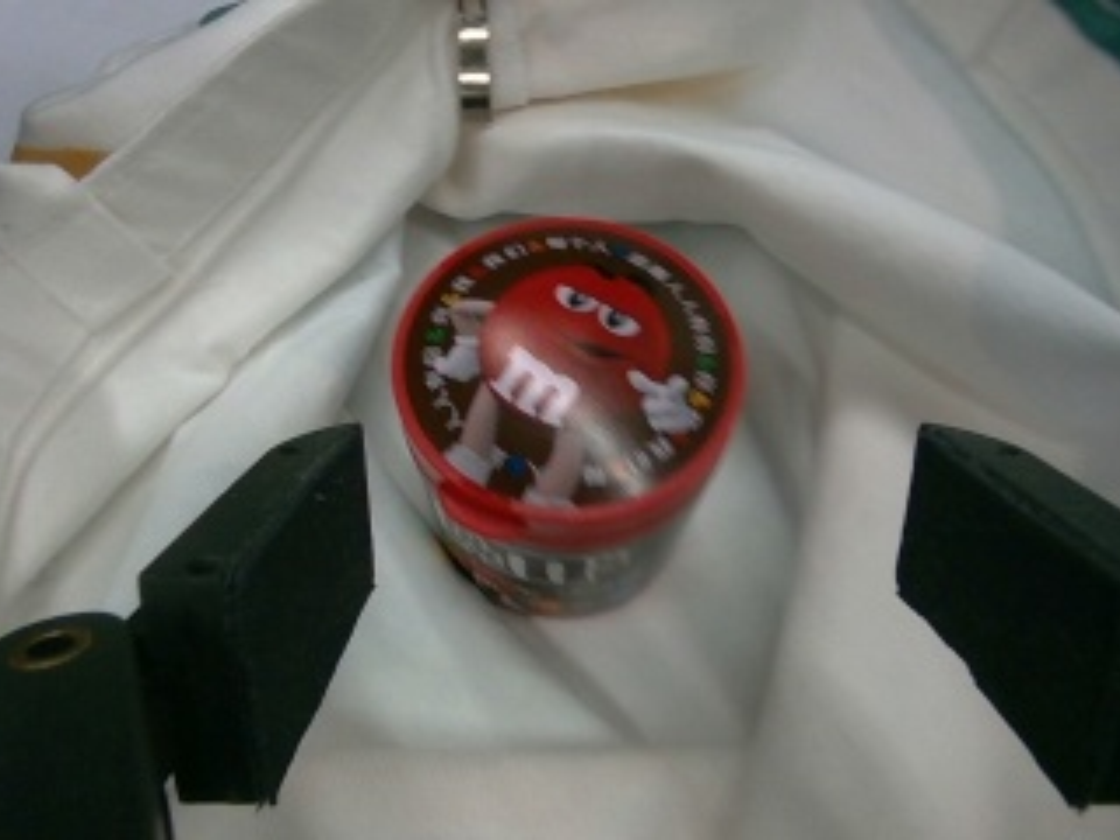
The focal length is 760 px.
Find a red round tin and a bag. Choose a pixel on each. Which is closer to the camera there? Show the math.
Red round tin: at (565, 341), depth ≈ 13.5 cm
Bag: at (936, 173), depth ≈ 17.8 cm
Compare the depths: 13.5 < 17.8
Answer: red round tin
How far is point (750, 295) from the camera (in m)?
0.222
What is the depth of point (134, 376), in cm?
18.2
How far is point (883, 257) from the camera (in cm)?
15.5
